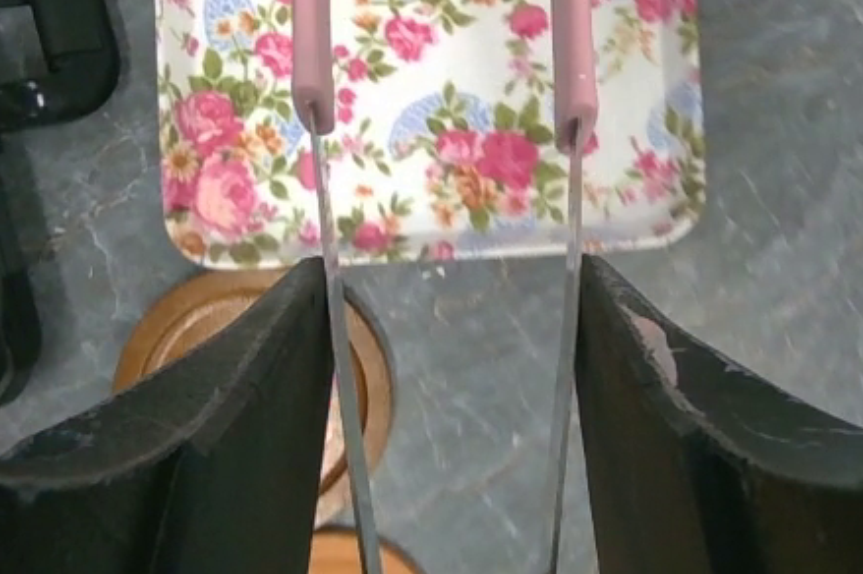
end effector to the brown saucer at x=203, y=305 axial: 0.092 metres
lateral correction for the brown saucer at x=203, y=305: left
